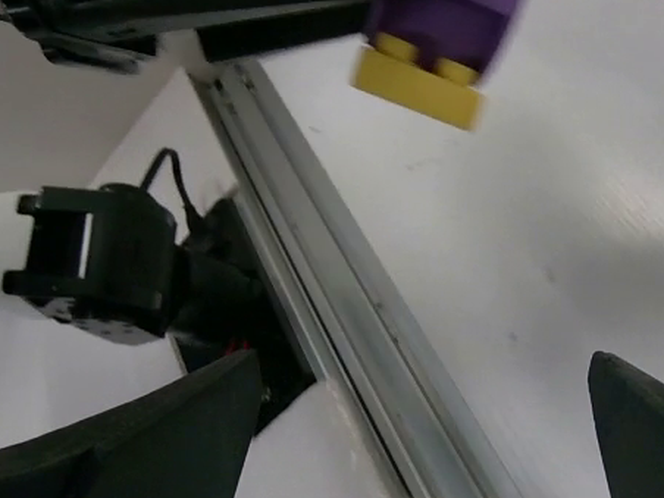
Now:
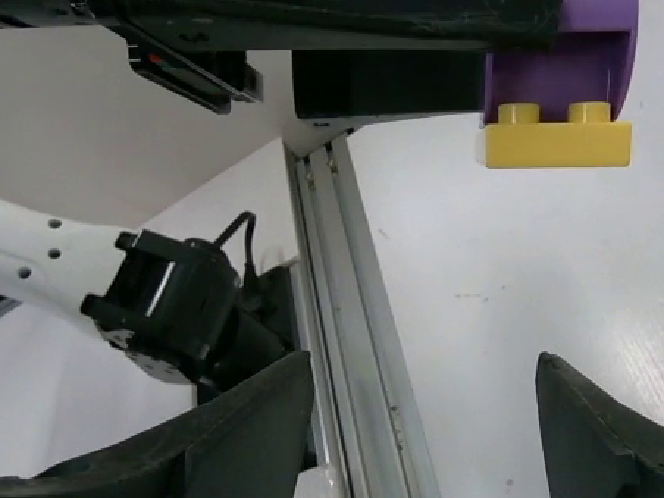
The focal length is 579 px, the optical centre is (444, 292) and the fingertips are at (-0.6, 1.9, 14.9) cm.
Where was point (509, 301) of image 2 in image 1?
[463, 155]
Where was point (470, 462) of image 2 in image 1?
[468, 330]
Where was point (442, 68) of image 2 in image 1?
out of view
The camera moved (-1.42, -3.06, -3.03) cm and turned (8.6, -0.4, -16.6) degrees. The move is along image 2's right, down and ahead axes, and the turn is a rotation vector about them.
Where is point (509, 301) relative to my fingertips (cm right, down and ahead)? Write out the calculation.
In image 1: (463, 155)
Lens distortion: small
Corrected for the turn = (463, 155) rotated by (-8.6, 0.4, 16.6) degrees = (492, 254)
Parallax in y = 254 - 301 = -47 px
Pixels from centre = 254 - 292 = -38 px
Depth = (focal length * move down - pixels from centre * move ahead) / parallax = (579 * (-3.06) - (-38) * (-3.03)) / (-47) = (-1771.74 - 115.14) / (-47) = -1886.88 / (-47) = 40.1 cm
Right of the camera = (x - centre x) * depth / focal length = (509 - 444) * 40.1 / 579 = 4.5 cm
Down from the camera = (y - centre y) * depth / focal length = (301 - 292) * 40.1 / 579 = 0.6 cm
Offset = (right, down, depth) - fingertips = (4.5, 0.6, 40.1) - (-0.6, 1.9, 14.9) = (5.1, -1.3, 25.2) cm
Between the fingers? no
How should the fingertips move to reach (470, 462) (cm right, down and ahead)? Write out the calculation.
In image 1: (468, 330)
Lens distortion: small
Corrected for the turn = (468, 330) rotated by (-8.6, 0.4, 16.6) degrees = (448, 424)
Parallax in y = 424 - 462 = -38 px
Pixels from centre = 424 - 292 = 132 px
Depth = (focal length * move down - pixels from centre * move ahead) / parallax = (579 * (-3.06) - 132 * (-3.03)) / (-38) = (-1771.74 - (-399.96)) / (-38) = -1371.78 / (-38) = 36.1 cm
Right of the camera = (x - centre x) * depth / focal length = (470 - 444) * 36.1 / 579 = 1.6 cm
Down from the camera = (y - centre y) * depth / focal length = (462 - 292) * 36.1 / 579 = 10.6 cm
Offset = (right, down, depth) - fingertips = (1.6, 10.6, 36.1) - (-0.6, 1.9, 14.9) = (2.2, 8.7, 21.2) cm
Between the fingers? no
